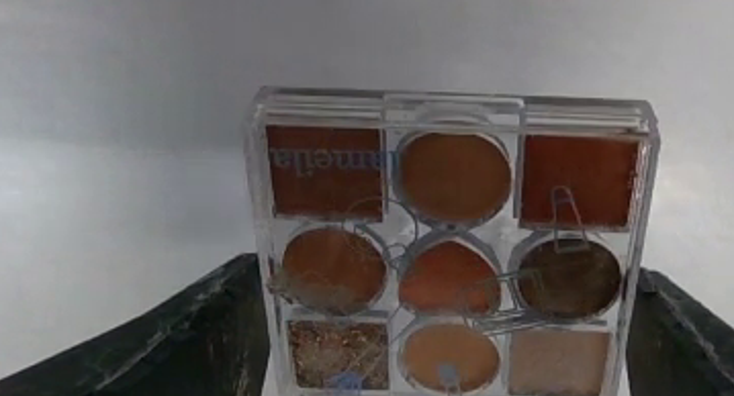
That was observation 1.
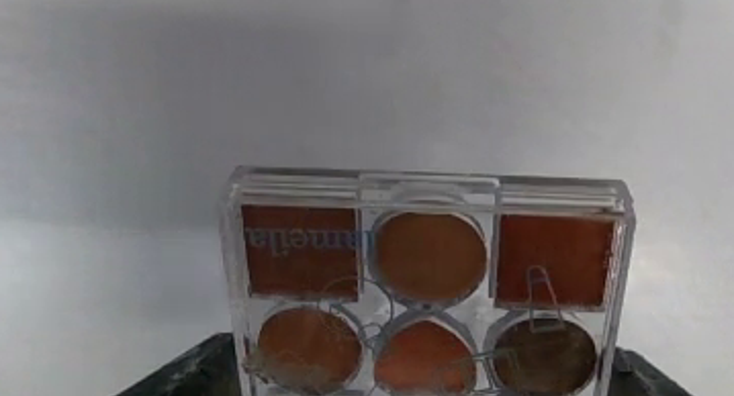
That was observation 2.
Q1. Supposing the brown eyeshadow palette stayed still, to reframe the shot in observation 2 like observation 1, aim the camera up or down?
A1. down

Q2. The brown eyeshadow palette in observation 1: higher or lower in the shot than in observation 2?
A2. higher

